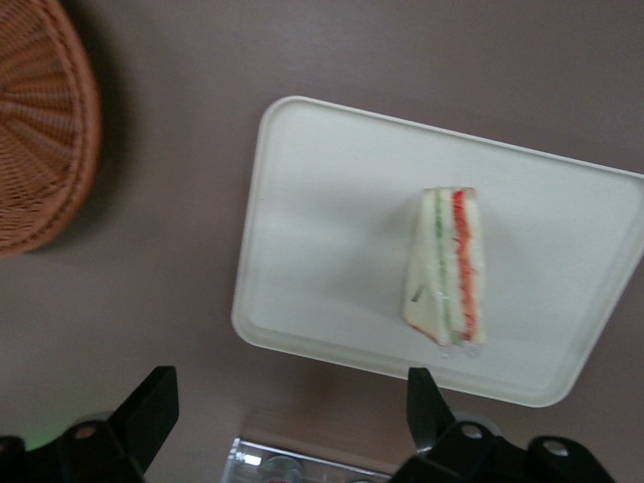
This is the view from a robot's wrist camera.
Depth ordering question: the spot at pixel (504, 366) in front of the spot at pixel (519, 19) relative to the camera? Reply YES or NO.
NO
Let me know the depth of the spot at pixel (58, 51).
0.304 m
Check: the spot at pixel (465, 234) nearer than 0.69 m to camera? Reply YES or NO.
YES
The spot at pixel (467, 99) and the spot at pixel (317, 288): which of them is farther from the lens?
the spot at pixel (317, 288)
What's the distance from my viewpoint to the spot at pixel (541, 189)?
0.364 m
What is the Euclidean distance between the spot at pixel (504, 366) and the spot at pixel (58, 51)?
0.511 m
